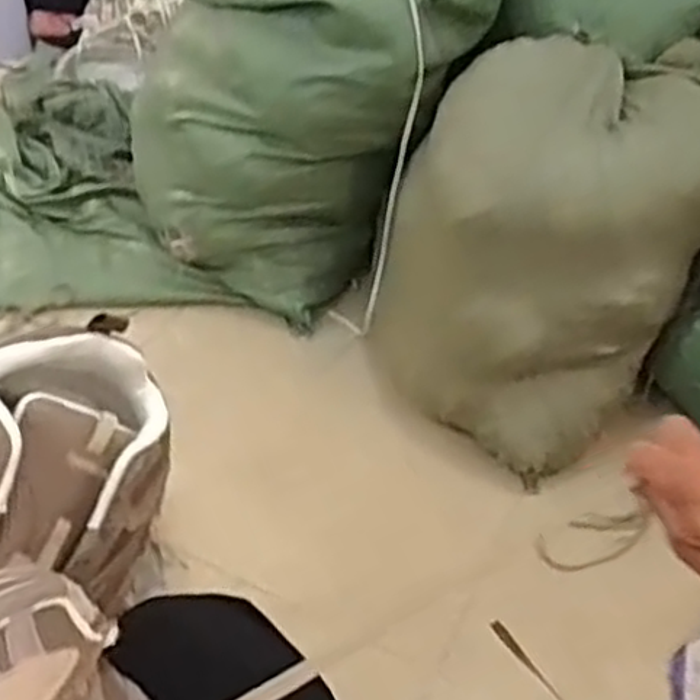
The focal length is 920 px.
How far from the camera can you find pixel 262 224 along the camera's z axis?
140.5cm

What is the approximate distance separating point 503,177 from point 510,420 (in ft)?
1.00

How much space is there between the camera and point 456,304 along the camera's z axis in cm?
117.9

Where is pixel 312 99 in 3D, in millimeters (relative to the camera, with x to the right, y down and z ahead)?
(-51, -342, 1242)

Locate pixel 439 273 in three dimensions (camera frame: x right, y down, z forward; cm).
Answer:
(11.3, -9.8, 118.0)

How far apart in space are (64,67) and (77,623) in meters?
1.81

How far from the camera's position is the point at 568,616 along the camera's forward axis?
3.460 feet

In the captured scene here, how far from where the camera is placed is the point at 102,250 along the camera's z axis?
151.9 centimetres

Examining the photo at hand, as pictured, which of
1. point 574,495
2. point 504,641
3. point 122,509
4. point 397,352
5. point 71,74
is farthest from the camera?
point 71,74

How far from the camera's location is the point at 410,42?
1161 mm

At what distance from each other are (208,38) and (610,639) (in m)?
0.93

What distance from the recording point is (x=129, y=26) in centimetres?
204.0

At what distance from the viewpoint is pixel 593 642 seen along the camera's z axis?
1038 millimetres

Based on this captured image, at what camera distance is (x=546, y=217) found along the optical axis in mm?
1090

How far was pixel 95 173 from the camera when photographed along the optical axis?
5.639 ft

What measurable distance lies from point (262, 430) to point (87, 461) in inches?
24.59

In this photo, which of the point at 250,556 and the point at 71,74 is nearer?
the point at 250,556

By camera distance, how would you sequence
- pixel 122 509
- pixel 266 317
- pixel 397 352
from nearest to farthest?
pixel 122 509 < pixel 397 352 < pixel 266 317

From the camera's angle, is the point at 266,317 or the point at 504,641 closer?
the point at 504,641

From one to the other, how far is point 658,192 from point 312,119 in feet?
1.54

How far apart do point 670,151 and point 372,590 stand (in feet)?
2.03

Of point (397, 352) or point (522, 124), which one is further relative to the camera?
point (397, 352)

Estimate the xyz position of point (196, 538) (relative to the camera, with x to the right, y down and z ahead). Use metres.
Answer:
(-0.186, 0.226, 1.120)
